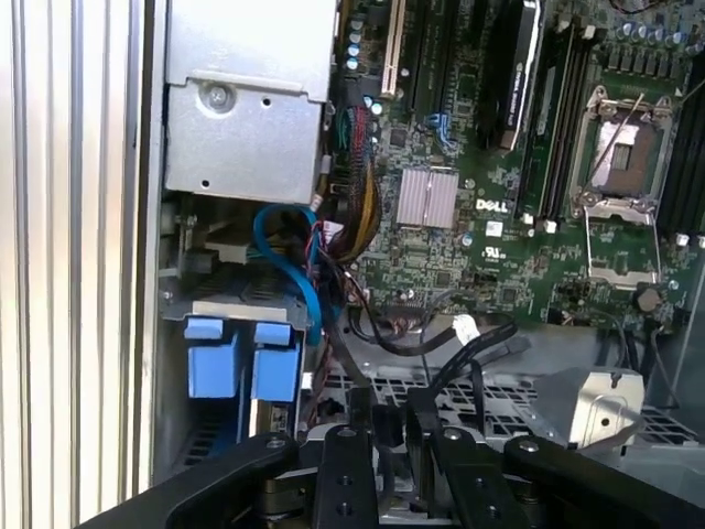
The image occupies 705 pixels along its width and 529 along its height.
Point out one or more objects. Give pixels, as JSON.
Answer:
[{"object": "black disk wire", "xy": [467, 347]}, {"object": "blue wire", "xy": [303, 284]}]

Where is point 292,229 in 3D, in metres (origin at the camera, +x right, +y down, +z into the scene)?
(-0.039, -0.025, 0.278)

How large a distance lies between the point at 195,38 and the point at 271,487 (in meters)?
0.166

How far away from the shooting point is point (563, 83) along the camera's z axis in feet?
1.026

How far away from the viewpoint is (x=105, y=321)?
35.6cm

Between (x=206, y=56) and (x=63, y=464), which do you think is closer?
(x=206, y=56)

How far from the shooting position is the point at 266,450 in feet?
0.348

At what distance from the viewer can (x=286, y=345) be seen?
214mm

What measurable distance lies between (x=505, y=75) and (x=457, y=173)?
3.15 inches

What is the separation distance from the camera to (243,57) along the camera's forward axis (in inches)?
6.91

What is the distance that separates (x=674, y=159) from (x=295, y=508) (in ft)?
1.299

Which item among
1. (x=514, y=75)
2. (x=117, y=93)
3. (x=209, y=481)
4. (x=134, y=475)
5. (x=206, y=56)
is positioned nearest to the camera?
(x=209, y=481)

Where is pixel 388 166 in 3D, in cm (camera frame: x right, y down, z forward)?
(2.6, -7.8, 33.1)

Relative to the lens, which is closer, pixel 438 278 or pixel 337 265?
pixel 337 265

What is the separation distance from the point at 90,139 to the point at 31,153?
0.045 meters

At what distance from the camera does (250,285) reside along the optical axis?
24.7 centimetres

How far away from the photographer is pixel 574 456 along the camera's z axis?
10.4 centimetres

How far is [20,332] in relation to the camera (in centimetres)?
35.3
